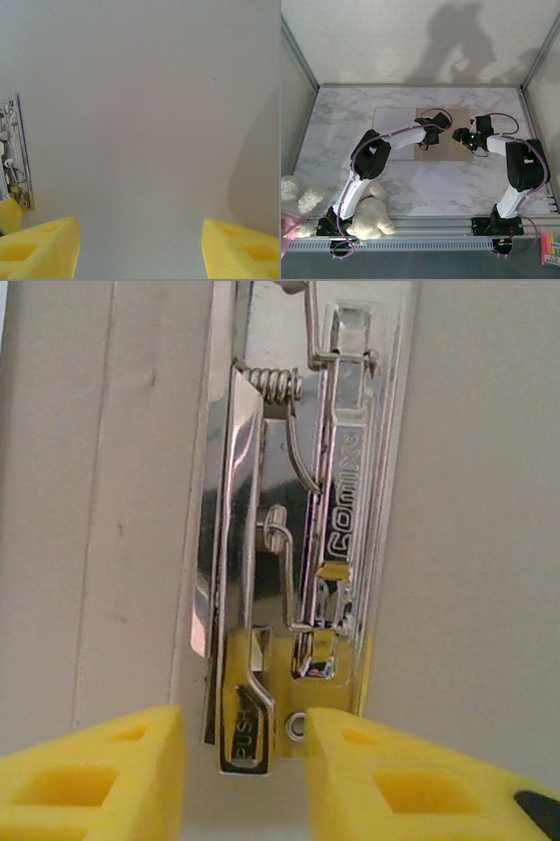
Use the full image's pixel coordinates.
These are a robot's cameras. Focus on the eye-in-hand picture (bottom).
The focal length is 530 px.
How far are the pincers' tips from the silver metal clip at pixel (283, 517)? No need to be exact. Tell me briefly.

roughly 4 cm

